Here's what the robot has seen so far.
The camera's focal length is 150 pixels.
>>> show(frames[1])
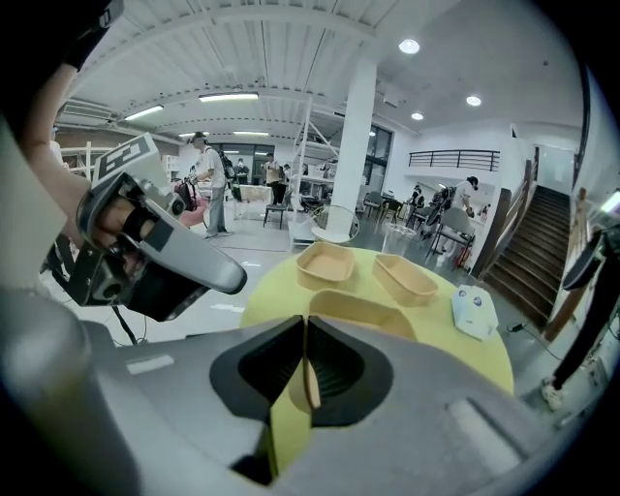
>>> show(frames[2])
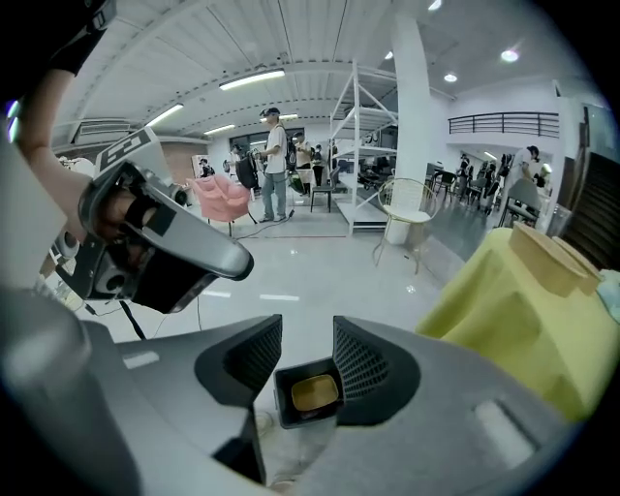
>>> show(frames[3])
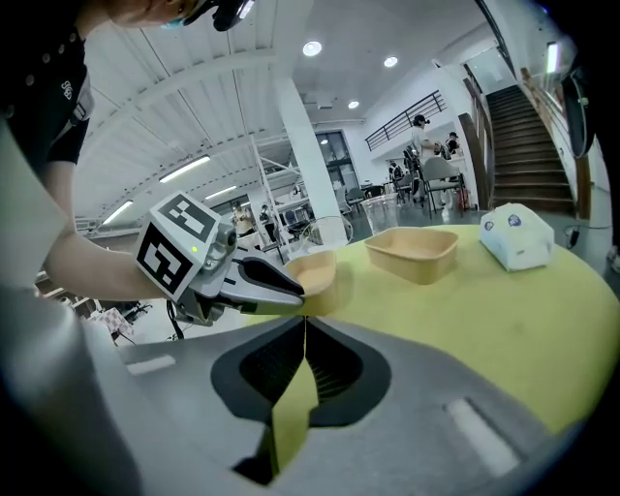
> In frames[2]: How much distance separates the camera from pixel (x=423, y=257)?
1.21 m
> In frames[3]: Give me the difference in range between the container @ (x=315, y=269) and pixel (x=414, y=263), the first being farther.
0.16 m
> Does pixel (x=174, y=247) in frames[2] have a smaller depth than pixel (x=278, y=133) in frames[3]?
yes
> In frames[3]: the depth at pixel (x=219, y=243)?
0.15 m
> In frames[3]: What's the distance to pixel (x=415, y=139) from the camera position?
1.73 m
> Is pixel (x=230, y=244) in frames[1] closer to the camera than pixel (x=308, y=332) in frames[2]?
no
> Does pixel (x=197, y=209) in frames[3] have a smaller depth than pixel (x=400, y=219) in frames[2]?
yes
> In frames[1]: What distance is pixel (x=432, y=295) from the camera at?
0.25 m
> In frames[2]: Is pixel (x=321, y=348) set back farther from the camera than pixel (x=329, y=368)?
yes
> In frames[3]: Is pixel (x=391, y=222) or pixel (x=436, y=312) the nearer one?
pixel (x=436, y=312)
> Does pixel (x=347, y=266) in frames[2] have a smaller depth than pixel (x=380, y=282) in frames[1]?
no
